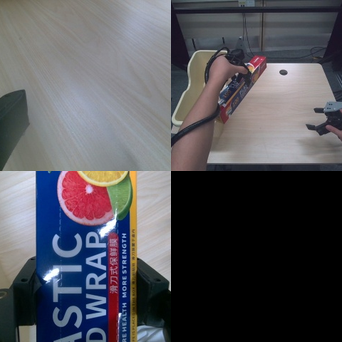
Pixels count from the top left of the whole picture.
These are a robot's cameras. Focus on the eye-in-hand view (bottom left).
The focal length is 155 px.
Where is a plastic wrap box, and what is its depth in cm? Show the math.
Position in the image: (86, 256)
Opposite edges: (36, 256), (136, 256)
Size in pixels = 136 − 36 = 100 px
True size ≈ 5.2 cm
Distance = focal length × true size ÷ size in pixels = 155 × 5.2 ÷ 100 = 8.1 cm
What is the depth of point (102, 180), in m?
0.080
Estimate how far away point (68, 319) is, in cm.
7.9
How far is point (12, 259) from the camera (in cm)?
30.4
